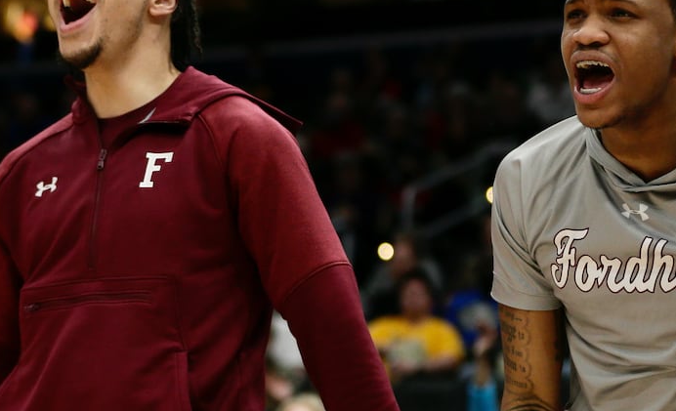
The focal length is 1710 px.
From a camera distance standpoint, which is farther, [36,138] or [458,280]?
[458,280]

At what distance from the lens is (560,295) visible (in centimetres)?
328

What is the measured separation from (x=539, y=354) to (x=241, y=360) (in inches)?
23.3

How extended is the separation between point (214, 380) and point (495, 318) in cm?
721

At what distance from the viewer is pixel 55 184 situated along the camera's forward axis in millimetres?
3310

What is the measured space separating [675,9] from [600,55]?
174mm

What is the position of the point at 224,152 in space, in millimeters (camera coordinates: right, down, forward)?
(-216, -100, 3237)

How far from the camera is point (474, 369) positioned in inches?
380

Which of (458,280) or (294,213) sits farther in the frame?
(458,280)

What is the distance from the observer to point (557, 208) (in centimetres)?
331

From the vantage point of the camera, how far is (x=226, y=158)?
324 cm

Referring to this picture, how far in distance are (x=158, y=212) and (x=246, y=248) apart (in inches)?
7.9

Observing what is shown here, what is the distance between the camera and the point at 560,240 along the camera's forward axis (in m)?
3.27

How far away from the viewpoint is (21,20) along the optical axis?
73.8 ft

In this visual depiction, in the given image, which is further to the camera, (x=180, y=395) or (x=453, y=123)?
(x=453, y=123)

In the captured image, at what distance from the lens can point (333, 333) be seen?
312cm

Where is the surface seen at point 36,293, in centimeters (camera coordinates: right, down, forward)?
(-57, 17, 321)

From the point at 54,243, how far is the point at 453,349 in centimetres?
694

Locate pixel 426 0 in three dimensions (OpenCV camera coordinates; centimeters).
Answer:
(88, -206, 1731)

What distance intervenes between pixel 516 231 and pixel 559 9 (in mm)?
13056

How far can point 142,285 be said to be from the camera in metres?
3.10
